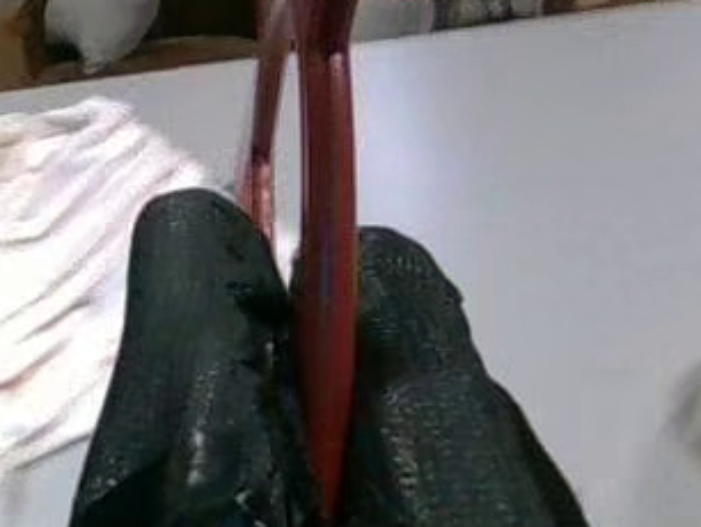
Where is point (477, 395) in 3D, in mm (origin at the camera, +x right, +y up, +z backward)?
(9, -9, -69)

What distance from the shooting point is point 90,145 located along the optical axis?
45.6 cm

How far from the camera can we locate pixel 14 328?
36.8cm

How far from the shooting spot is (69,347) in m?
0.370

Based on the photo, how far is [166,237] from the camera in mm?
82

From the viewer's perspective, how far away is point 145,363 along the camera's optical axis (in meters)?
0.066

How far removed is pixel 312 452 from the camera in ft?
0.219

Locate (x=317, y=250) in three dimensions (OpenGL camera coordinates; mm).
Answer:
(-3, 1, -72)

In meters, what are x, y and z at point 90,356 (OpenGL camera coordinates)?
(-0.105, -0.038, -0.366)

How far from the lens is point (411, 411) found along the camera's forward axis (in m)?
0.066

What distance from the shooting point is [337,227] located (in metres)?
0.072

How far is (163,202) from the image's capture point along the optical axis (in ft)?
0.290
